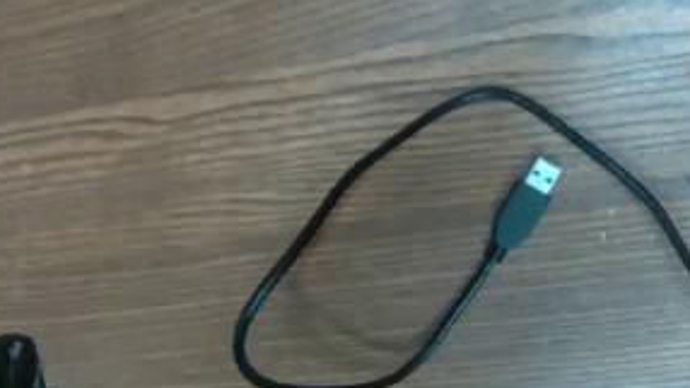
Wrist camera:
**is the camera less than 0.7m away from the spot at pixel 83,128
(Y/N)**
Y.

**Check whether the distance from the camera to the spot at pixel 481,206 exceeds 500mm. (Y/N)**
N.

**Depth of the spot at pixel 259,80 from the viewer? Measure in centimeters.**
Approximately 36cm.

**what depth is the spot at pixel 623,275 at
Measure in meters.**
Approximately 0.33m.

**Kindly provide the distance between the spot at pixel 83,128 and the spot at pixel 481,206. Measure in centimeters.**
Approximately 19cm.

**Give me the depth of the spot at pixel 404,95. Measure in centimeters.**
Approximately 34cm.

